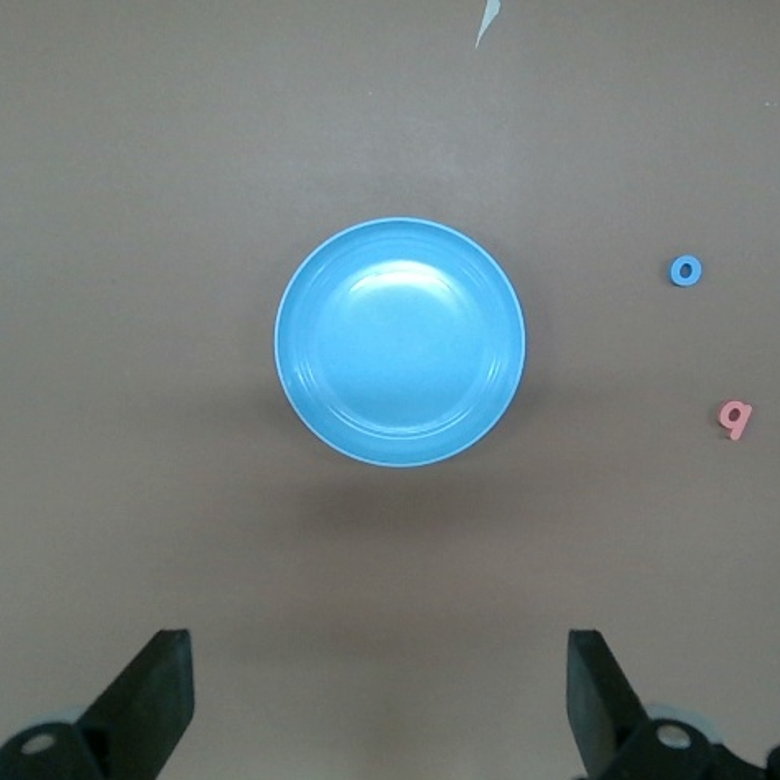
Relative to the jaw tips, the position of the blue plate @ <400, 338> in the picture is higher.
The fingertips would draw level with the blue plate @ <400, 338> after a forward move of 36.3 centimeters.
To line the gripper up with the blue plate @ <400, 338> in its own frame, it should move 0.7 centimeters to the left and 8.3 centimeters up.
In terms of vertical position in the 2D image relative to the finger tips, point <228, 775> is further down.
